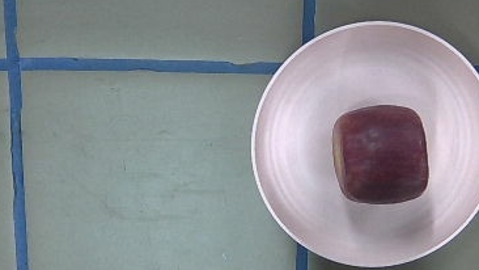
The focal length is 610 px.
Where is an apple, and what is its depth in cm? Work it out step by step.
Pixel: (380, 148)
Opposite edges: (375, 105), (384, 203)
Apparent span = √((384 − 375)² + (203 − 105)²) = 98 px
Real span ≈ 7.1 cm
Depth = focal length × real span / apparent span = 610 × 7.1 / 98 = 44.2 cm
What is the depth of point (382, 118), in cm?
43.7
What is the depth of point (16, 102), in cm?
49.8
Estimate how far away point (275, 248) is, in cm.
52.2
